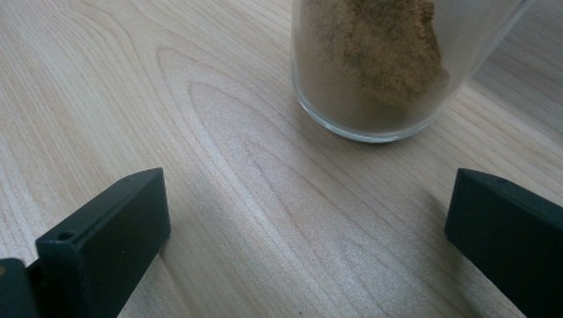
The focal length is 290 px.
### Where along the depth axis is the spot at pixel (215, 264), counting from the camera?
89 mm

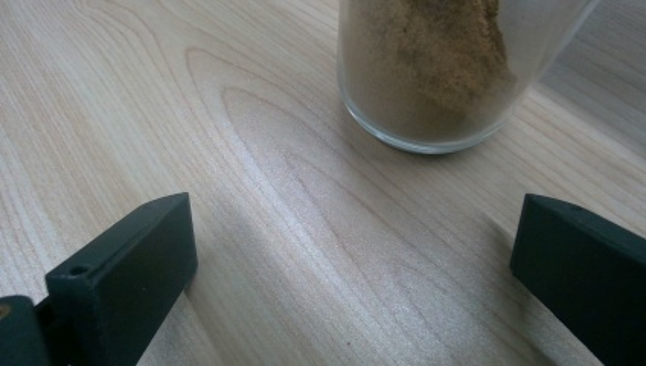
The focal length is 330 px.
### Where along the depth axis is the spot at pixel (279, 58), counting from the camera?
133 mm

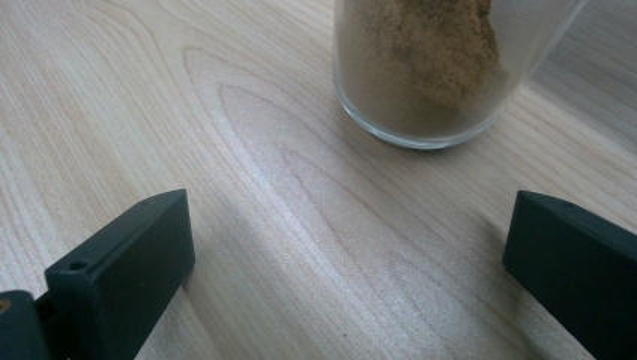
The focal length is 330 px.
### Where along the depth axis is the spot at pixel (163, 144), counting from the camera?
113 mm

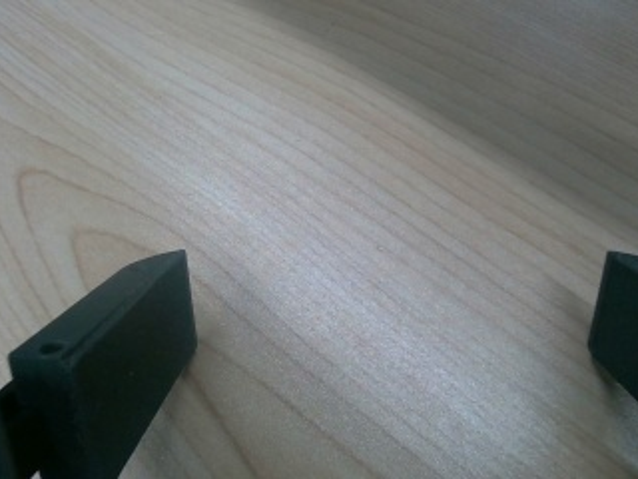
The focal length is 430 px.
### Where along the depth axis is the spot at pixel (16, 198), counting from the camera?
113 mm

